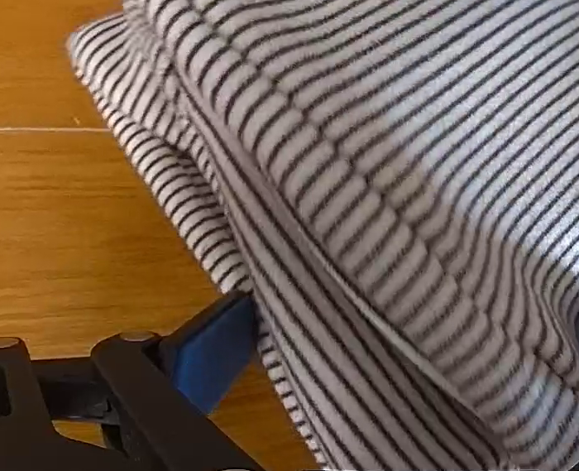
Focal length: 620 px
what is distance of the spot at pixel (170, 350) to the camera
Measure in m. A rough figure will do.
About 0.11 metres from the camera.
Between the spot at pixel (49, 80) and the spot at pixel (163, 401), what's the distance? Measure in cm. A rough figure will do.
Somewhere around 13 centimetres.
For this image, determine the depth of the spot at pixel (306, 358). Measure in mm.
Maybe 118 millimetres.
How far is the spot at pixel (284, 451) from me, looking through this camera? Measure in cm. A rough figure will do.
Close to 15 centimetres.
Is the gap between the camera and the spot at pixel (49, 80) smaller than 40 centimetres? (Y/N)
Y
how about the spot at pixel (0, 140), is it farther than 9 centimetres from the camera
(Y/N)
Y
